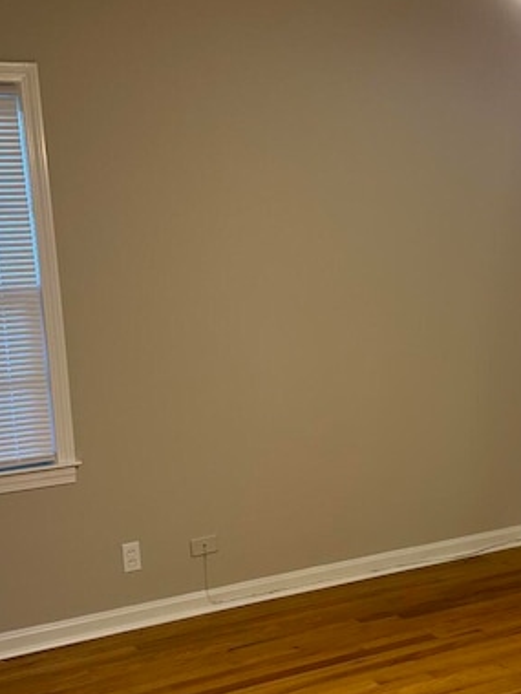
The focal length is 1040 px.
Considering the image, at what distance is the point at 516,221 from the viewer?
4670mm

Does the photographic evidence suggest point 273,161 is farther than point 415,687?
Yes

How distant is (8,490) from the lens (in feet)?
12.6

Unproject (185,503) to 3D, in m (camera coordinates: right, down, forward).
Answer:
(-0.30, 0.63, 4.14)

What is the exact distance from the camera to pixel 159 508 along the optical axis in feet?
13.4

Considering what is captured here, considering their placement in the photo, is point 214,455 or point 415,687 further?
point 214,455

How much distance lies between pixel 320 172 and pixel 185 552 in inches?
64.4

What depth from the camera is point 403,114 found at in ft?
14.4

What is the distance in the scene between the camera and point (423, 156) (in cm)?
445

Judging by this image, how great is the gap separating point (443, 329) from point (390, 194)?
2.09 ft

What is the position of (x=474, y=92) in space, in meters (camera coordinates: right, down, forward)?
(0.93, -1.09, 4.53)

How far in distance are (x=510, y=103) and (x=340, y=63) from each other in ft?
2.80

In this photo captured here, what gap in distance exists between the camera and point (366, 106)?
4.33m

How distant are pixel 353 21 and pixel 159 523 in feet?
7.08

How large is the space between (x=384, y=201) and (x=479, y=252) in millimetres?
530

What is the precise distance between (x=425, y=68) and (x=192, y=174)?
44.9 inches

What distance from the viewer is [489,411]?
4694mm

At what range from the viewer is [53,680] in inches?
143

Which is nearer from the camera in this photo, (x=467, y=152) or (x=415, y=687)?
(x=415, y=687)

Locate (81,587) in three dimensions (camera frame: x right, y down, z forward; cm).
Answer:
(-69, 94, 400)

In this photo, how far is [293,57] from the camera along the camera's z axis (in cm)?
418
